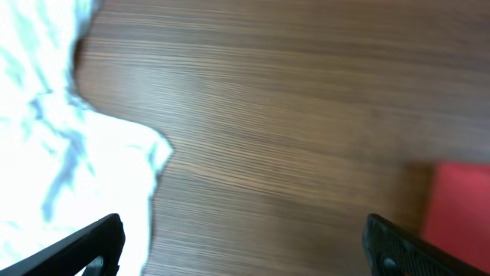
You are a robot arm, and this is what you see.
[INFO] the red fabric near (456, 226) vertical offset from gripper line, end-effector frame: Down: 98 mm.
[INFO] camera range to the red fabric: 224 mm.
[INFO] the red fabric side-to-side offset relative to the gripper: Right: 193 mm.
